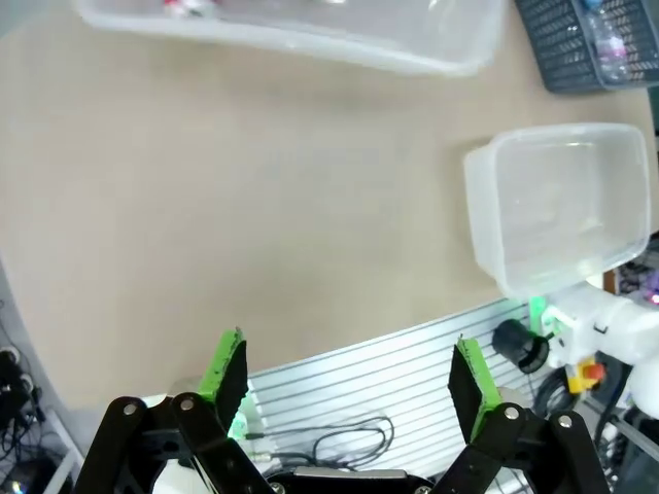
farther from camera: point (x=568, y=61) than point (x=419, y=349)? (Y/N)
N
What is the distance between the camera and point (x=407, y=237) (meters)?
0.494 metres
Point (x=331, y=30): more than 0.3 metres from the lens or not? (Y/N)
Y
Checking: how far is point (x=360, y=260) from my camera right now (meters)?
0.490 metres
